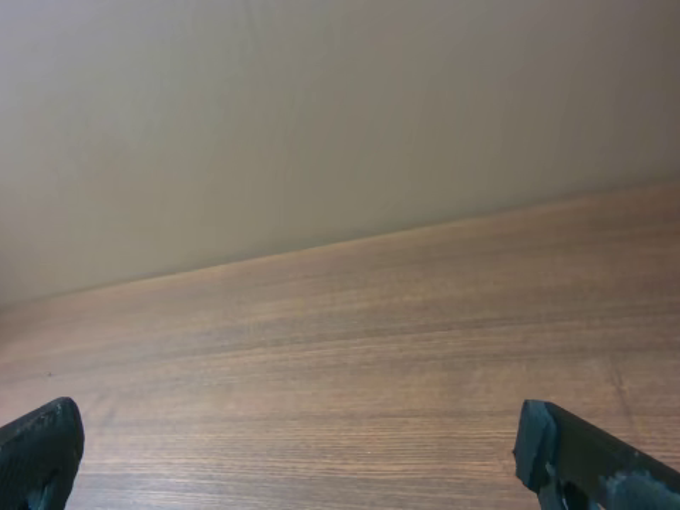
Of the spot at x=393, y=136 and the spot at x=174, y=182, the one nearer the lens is the spot at x=393, y=136.
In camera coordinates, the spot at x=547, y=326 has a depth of 38.9 centimetres.
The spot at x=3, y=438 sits 6.8 centimetres from the camera.
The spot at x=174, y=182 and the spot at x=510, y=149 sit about 47.0 centimetres from each other.
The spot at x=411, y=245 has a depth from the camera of 58.9 centimetres.
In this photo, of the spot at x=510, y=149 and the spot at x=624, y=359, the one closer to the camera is the spot at x=624, y=359.
